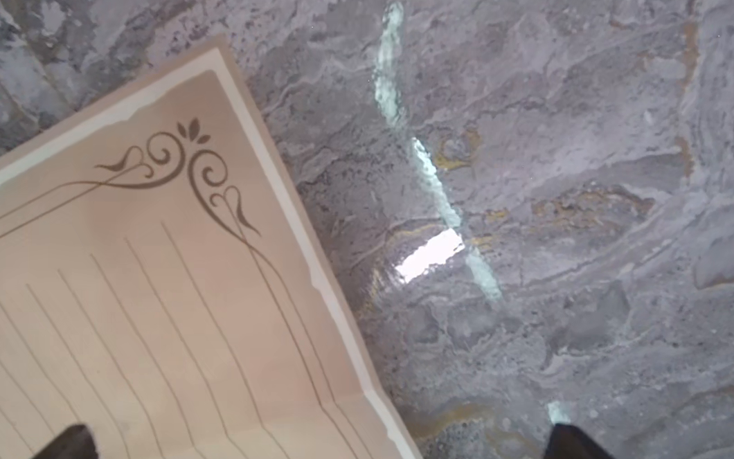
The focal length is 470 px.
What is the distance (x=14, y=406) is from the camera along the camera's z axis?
14.7 centimetres

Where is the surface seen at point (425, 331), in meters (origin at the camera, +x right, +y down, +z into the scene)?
(0.019, 0.032, 0.166)

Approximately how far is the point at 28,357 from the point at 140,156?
8.1cm

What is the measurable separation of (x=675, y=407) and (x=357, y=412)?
130 mm

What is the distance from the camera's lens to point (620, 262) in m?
0.170

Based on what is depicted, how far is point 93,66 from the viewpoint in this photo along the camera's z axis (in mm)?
120

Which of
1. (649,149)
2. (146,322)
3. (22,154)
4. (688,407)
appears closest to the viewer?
(22,154)

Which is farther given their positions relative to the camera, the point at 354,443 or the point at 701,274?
the point at 701,274

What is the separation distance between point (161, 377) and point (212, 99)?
85 mm

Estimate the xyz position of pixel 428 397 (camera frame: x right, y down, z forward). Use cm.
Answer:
(2.1, 5.5, 17.5)

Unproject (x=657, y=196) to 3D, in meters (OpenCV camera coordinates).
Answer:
(0.094, -0.011, 0.165)

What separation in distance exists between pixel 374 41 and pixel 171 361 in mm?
108

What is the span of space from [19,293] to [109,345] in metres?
0.031

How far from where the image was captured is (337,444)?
14.6cm

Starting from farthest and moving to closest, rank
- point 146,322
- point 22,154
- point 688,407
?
point 688,407, point 146,322, point 22,154

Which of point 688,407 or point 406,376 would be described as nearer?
point 406,376

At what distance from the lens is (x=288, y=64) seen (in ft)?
0.426

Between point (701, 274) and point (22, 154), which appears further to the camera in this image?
point (701, 274)

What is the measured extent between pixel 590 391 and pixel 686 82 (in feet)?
0.341

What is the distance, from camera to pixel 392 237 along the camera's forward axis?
0.153 meters

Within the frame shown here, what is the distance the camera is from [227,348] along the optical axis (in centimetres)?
13.7

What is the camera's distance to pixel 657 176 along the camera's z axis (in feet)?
0.533

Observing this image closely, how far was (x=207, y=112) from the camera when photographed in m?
0.109
